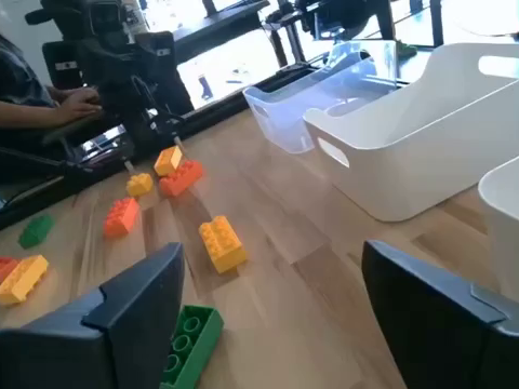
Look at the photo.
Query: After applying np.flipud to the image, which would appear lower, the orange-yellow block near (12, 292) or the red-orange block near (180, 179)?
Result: The red-orange block.
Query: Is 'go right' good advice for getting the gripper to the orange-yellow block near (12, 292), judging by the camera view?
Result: No.
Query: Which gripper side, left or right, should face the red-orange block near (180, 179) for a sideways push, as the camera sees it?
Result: Left.
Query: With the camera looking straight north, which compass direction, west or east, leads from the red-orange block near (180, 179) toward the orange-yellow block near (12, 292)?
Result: West.
